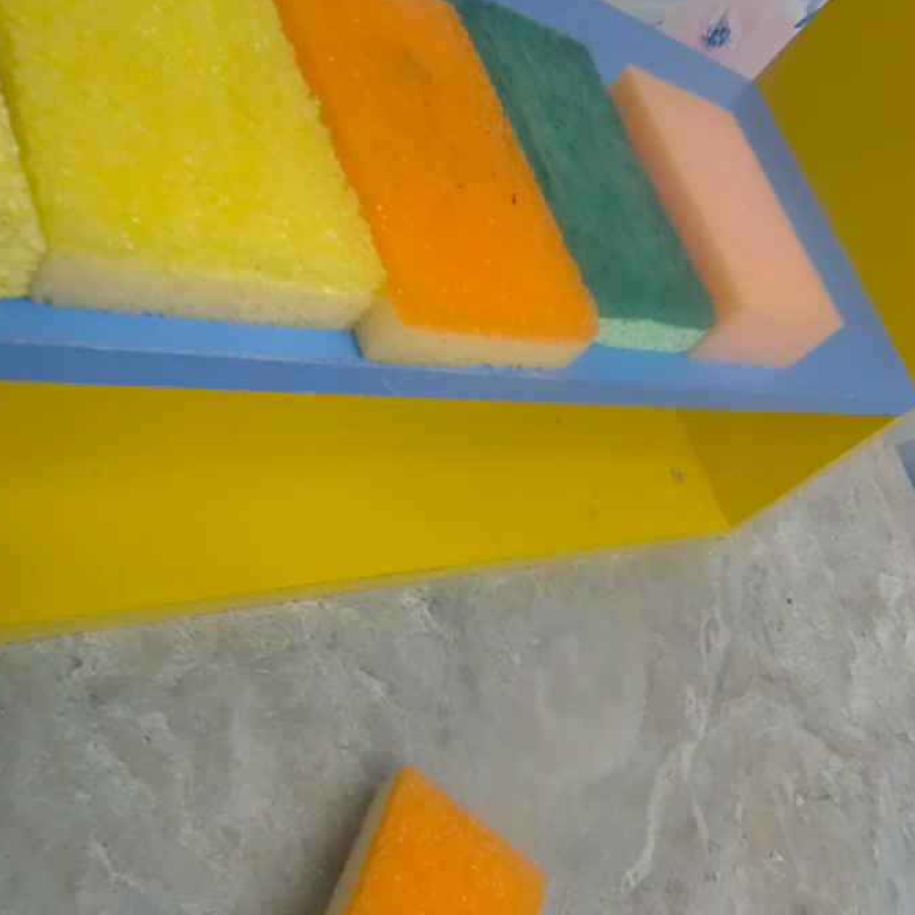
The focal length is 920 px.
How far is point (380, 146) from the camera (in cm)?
22.9
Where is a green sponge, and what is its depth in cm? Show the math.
Location: (622, 241)
Edge pixels: (517, 13), (668, 351)
Size in the image = sqrt((668 - 517)^2 + (351 - 13)^2) = 370 px
True size: about 12.1 cm
Depth = focal length * true size / size in the image = 920 * 12.1 / 370 = 30.1 cm
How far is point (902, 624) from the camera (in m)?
0.670
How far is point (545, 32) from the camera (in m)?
0.320
